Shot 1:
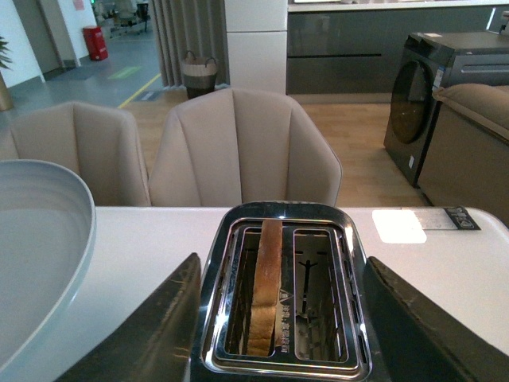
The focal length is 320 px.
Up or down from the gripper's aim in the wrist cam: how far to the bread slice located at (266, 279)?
In the gripper frame, the vertical correction needed to align with the bread slice located at (266, 279) is 4.3 inches down.

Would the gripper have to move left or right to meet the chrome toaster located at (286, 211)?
In the photo, the chrome toaster located at (286, 211) is found to the right of the gripper.

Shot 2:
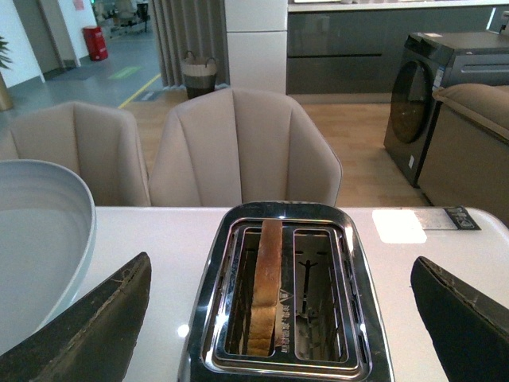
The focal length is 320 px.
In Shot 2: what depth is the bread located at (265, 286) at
The distance from the camera to the bread located at (265, 286) is 9.4 inches.

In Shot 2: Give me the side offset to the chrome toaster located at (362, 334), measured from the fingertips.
Measured sideways from the fingers, the position of the chrome toaster located at (362, 334) is 2.9 inches to the right.

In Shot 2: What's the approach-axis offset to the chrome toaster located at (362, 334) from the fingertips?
Counting only the direction the gripper points, the chrome toaster located at (362, 334) is ahead of the jaw tips by 3.1 inches.

